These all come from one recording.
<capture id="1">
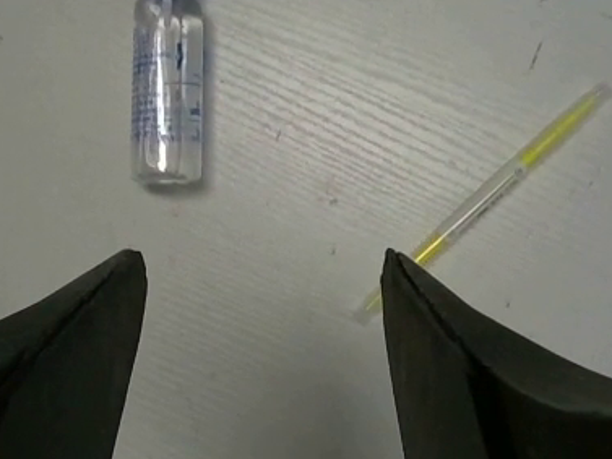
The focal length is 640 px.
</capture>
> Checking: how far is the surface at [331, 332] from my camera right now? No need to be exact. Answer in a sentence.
The camera is separated from the surface at [331, 332] by 30 centimetres.
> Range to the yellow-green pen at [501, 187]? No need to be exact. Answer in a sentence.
By my estimate, the yellow-green pen at [501, 187] is 29 centimetres from the camera.
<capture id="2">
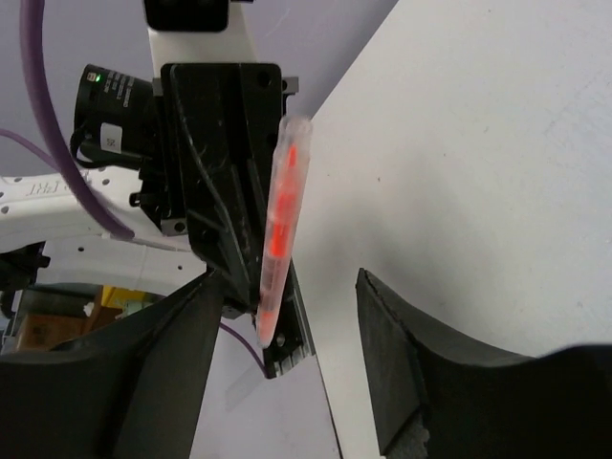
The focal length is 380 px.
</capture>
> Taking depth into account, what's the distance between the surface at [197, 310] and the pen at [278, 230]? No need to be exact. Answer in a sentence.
Measured point to point, the surface at [197, 310] and the pen at [278, 230] are 3 centimetres apart.
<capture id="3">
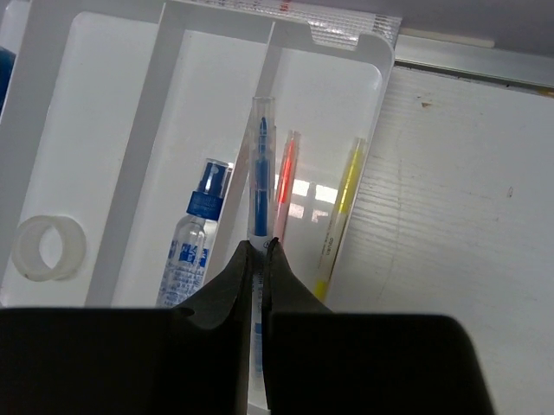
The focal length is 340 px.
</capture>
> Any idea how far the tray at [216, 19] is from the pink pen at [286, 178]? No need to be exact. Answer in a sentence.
The distance from the tray at [216, 19] to the pink pen at [286, 178] is 12 centimetres.
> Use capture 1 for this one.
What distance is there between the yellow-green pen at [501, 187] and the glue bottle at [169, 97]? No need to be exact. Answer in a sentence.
Measured point to point, the yellow-green pen at [501, 187] and the glue bottle at [169, 97] are 15 centimetres apart.
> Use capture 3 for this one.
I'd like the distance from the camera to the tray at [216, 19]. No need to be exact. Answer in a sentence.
The distance between the lens and the tray at [216, 19] is 24 centimetres.
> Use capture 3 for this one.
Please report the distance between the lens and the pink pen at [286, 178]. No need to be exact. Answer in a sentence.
The depth at the pink pen at [286, 178] is 24 centimetres.
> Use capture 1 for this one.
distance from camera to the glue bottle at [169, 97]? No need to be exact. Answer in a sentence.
The estimated depth of the glue bottle at [169, 97] from the camera is 28 centimetres.
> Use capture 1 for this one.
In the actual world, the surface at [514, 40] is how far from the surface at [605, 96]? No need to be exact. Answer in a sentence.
The actual distance between the surface at [514, 40] and the surface at [605, 96] is close to 5 centimetres.
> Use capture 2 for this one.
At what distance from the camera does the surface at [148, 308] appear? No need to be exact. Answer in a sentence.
The distance between the lens and the surface at [148, 308] is 10 centimetres.
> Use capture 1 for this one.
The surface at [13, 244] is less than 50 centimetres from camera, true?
Yep.
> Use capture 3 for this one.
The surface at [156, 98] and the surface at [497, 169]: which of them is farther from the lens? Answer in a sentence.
Out of the surface at [156, 98] and the surface at [497, 169], the one further from the camera is the surface at [156, 98].
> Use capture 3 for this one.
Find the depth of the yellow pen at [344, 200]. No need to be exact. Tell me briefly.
The depth of the yellow pen at [344, 200] is 24 centimetres.
